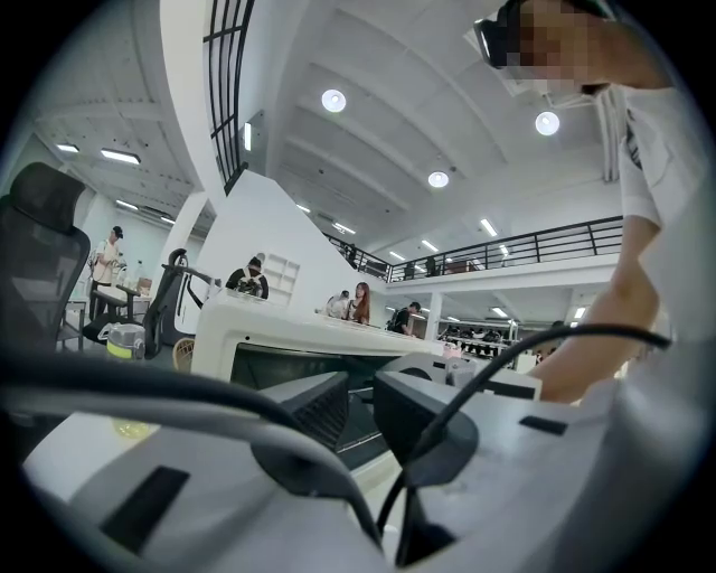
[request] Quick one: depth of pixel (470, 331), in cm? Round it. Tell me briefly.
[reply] The camera sees pixel (470, 331) at a depth of 368 cm.
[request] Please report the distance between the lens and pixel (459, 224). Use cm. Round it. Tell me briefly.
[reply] Along the camera's viewing axis, pixel (459, 224) is 504 cm out.
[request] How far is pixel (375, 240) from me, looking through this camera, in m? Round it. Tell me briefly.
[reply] From where the picture was taken, pixel (375, 240) is about 6.96 m away.
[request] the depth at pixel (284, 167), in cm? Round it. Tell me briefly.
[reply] The distance between the lens and pixel (284, 167) is 481 cm.
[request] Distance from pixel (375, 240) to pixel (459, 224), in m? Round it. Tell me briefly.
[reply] The Euclidean distance from pixel (459, 224) to pixel (375, 240) measures 3.32 m.
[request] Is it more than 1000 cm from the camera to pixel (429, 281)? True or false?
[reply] False.
